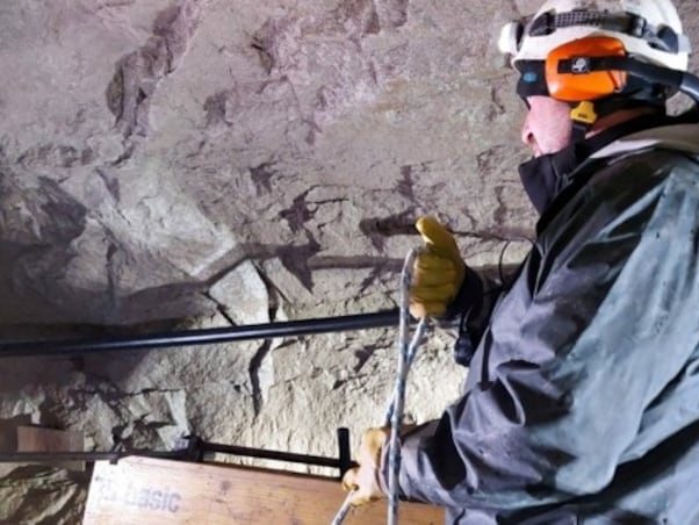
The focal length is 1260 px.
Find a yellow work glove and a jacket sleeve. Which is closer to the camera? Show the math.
Yellow work glove: pixel (436, 271), depth ≈ 200.8 cm
Jacket sleeve: pixel (588, 352), depth ≈ 155.9 cm
Depths: 155.9 < 200.8
Answer: jacket sleeve
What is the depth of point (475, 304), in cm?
202.6
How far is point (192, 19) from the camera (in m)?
2.206
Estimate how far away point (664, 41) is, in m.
1.813
